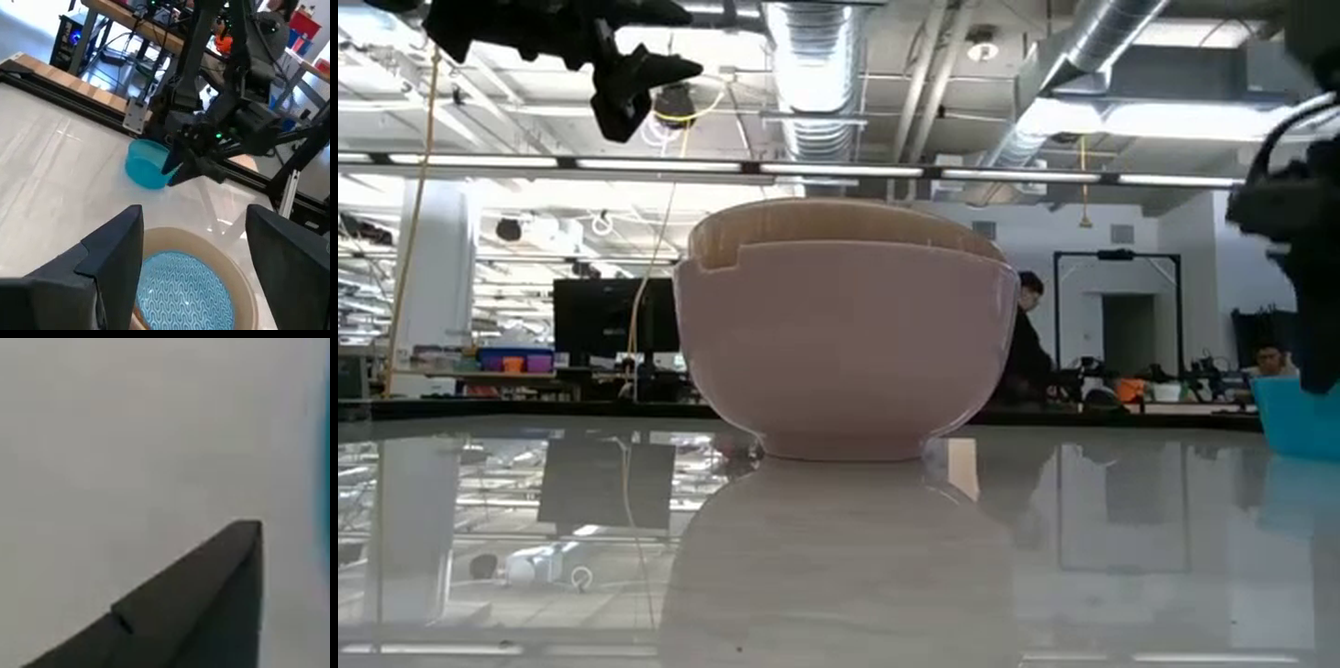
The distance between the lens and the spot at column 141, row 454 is 14.7 cm.
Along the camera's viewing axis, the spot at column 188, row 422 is 14.4 cm out.
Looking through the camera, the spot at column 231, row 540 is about 9.8 cm away.
